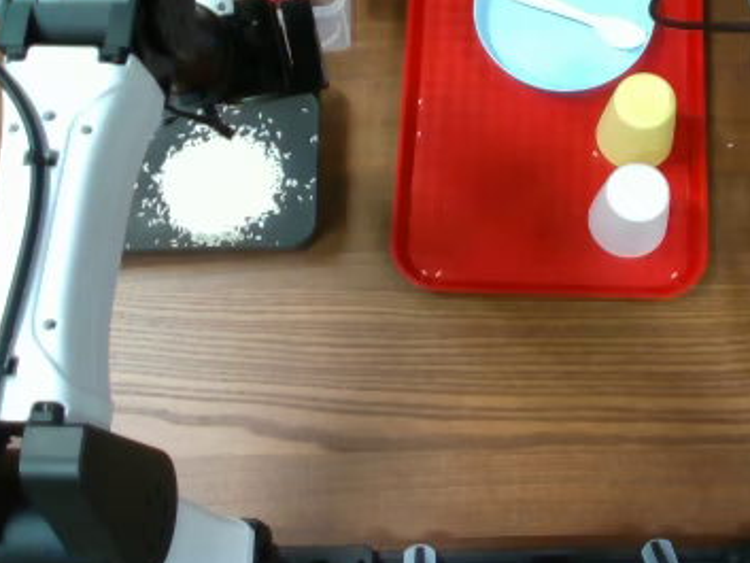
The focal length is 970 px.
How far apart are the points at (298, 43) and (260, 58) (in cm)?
3.2
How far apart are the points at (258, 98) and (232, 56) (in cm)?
4.3
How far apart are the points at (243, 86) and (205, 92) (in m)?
0.032
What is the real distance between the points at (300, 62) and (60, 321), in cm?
30.1
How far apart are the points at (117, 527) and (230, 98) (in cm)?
31.7
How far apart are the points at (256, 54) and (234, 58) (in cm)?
2.6
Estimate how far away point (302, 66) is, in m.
0.674
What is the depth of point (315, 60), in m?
0.673
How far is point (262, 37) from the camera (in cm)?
65.5
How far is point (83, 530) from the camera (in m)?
0.423
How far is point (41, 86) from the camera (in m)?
0.457
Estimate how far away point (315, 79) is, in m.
0.674
